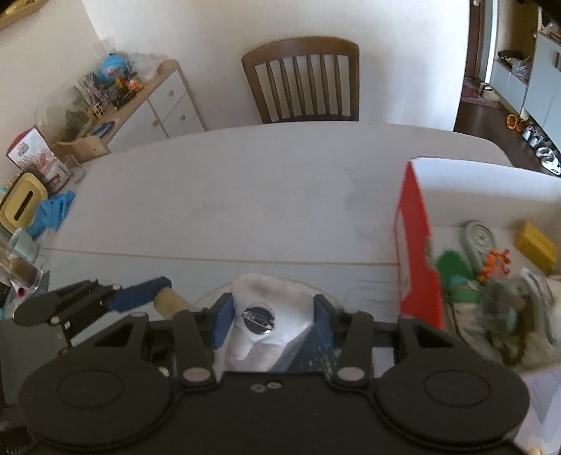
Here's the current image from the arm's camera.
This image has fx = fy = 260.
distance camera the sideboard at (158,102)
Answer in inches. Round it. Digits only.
33
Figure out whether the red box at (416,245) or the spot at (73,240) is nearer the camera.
red box at (416,245)
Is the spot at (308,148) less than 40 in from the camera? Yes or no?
Yes
